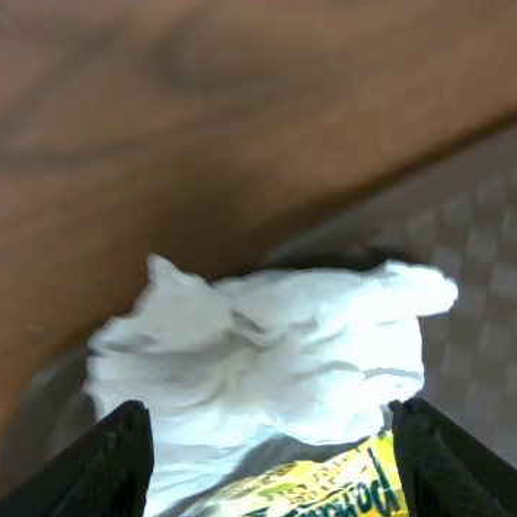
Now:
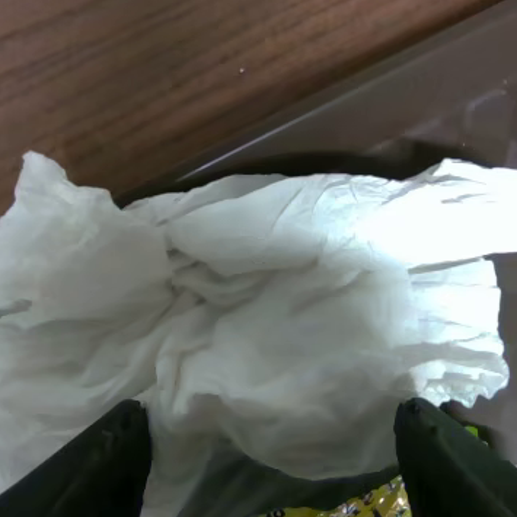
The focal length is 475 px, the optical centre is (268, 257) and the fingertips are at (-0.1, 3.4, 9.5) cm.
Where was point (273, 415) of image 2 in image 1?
[292, 408]
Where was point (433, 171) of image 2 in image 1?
[381, 267]
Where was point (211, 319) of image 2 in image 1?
[256, 354]
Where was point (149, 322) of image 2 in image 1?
[220, 354]
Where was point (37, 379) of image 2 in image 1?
[156, 384]
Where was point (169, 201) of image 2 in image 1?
[233, 284]
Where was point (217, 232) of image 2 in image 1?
[260, 304]
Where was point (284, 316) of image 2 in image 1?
[298, 352]
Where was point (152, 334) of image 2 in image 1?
[222, 361]
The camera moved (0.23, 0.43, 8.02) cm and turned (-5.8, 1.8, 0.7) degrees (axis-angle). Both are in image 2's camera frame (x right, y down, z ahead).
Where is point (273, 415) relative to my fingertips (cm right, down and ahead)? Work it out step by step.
Same point in image 1: (292, 408)
Lens distortion: small
Without the rotation = (292, 408) rotated by (5.8, -1.8, -0.7) degrees = (278, 356)
Disparity in y = 356 - 415 = -59 px
Pixels from centre = 356 - 257 = 99 px
Depth = (focal length * move down - pixels from centre * move ahead) / disparity = (475 * 0.43 - 99 * 8.02) / (-59) = (204.25 - 793.98) / (-59) = -589.73 / (-59) = 10.0 cm
Right of the camera = (x - centre x) * depth / focal length = (273 - 268) * 10.0 / 475 = 0.1 cm
Down from the camera = (y - centre y) * depth / focal length = (415 - 257) * 10.0 / 475 = 3.3 cm
Offset = (right, down, depth) - fingertips = (0.1, 3.3, 10.0) - (-0.1, 3.4, 9.5) = (0.2, -0.1, 0.5) cm
If I closed now, would that point be between the fingertips? yes
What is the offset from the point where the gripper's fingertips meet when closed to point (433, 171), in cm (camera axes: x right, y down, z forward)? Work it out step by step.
Same point in image 1: (381, 267)
Lens distortion: small
Without the rotation = (381, 267) rotated by (5.8, -1.8, -0.7) degrees = (365, 218)
Disparity in x = 365 - 433 = -68 px
Pixels from centre = 365 - 268 = 97 px
Depth = (focal length * move right - pixels from centre * move ahead) / disparity = (475 * 0.23 - 97 * 8.02) / (-68) = (109.25 - 777.94) / (-68) = -668.69 / (-68) = 9.8 cm
Right of the camera = (x - centre x) * depth / focal length = (433 - 268) * 9.8 / 475 = 3.4 cm
Down from the camera = (y - centre y) * depth / focal length = (171 - 257) * 9.8 / 475 = -1.8 cm
Offset = (right, down, depth) - fingertips = (3.4, -1.8, 9.8) - (-0.1, 3.4, 9.5) = (3.5, -5.2, 0.3) cm
If I closed now, would that point be between the fingertips? no
